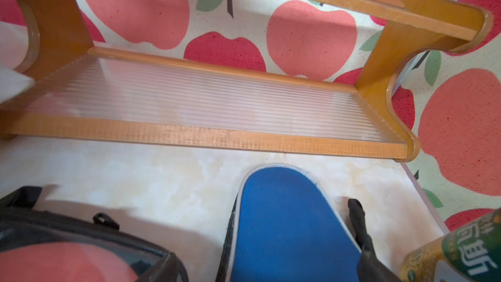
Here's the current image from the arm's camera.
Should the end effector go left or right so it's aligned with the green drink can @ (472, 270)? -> right
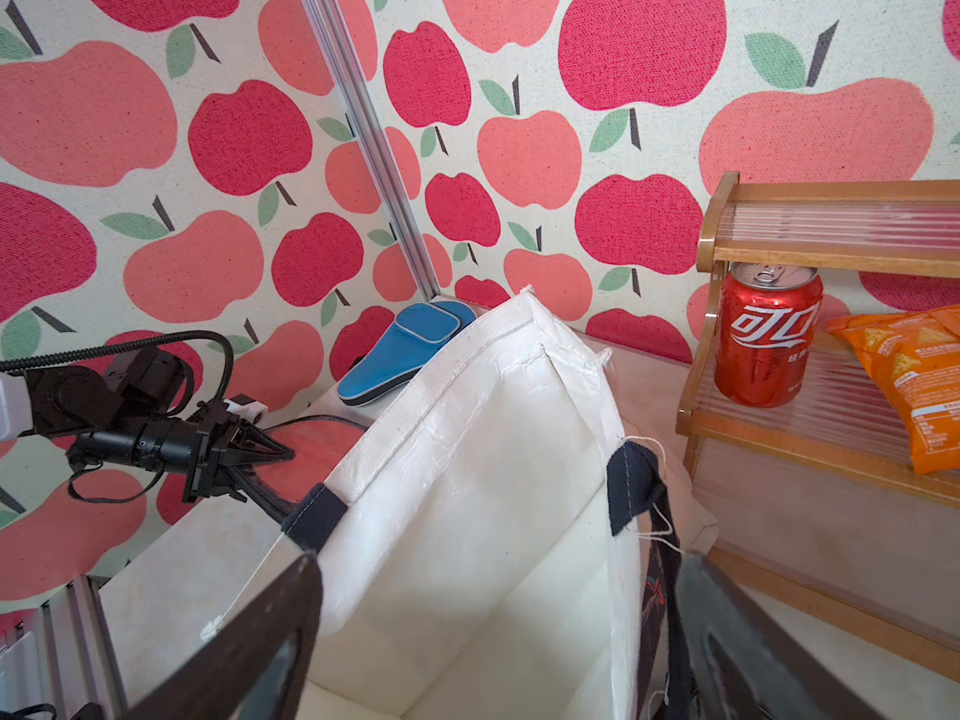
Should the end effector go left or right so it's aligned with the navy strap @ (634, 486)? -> right
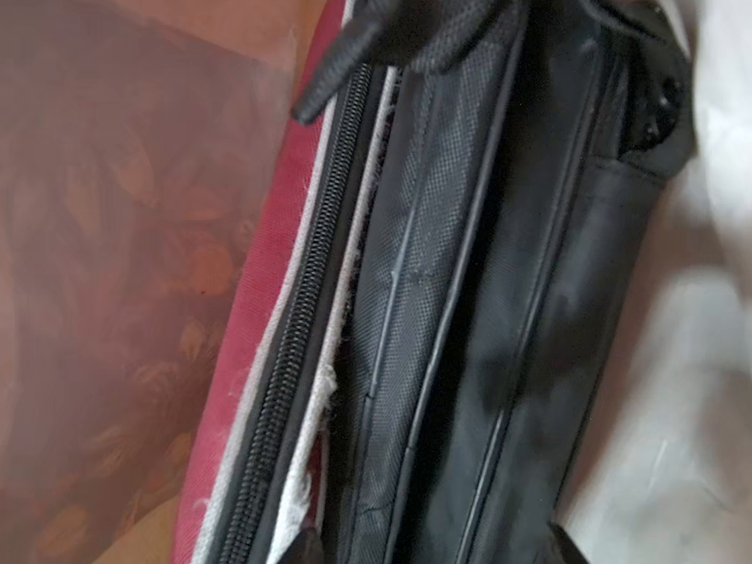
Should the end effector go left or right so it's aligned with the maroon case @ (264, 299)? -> left
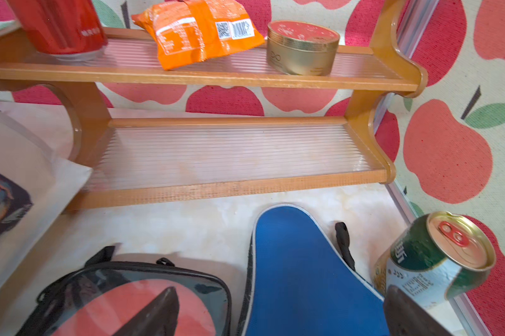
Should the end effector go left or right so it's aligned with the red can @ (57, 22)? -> left
